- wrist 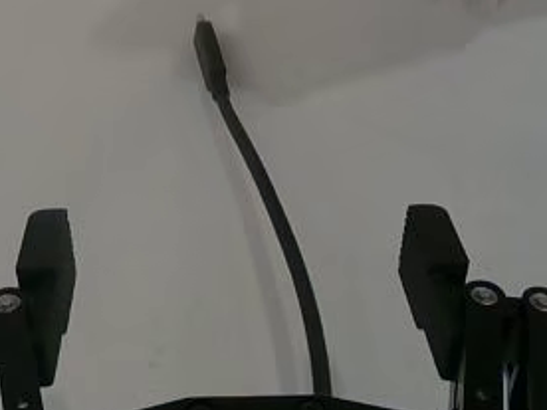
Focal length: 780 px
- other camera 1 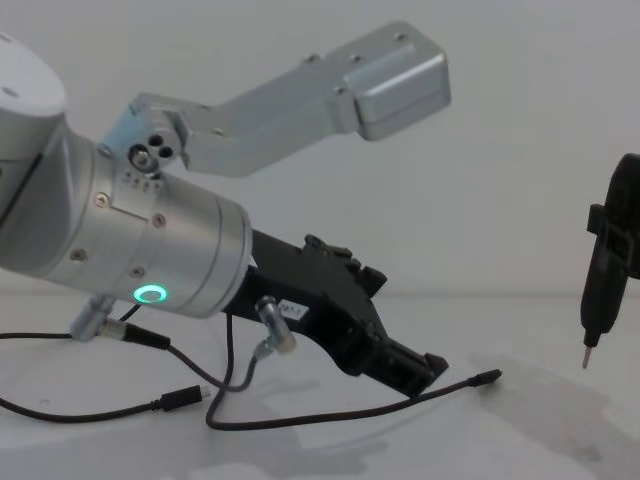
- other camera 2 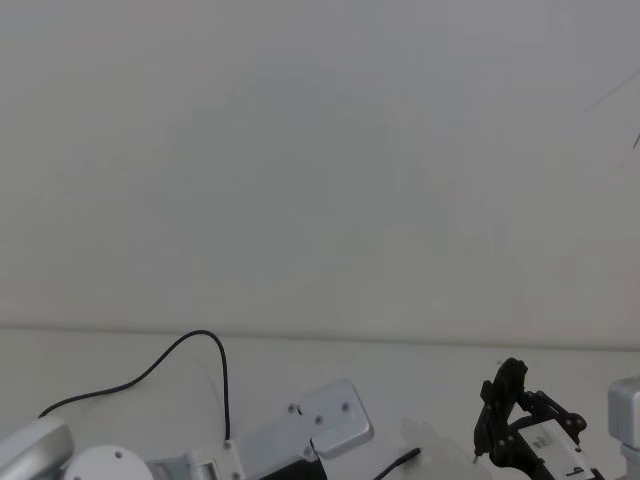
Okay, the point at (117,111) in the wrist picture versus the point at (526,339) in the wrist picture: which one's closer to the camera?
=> point at (526,339) in the wrist picture
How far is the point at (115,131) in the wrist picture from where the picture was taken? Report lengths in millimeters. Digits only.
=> 302
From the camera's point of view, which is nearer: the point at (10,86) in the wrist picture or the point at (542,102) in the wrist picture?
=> point at (542,102) in the wrist picture
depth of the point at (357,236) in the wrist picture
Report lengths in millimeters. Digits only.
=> 253
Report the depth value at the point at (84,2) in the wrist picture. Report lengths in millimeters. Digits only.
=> 336
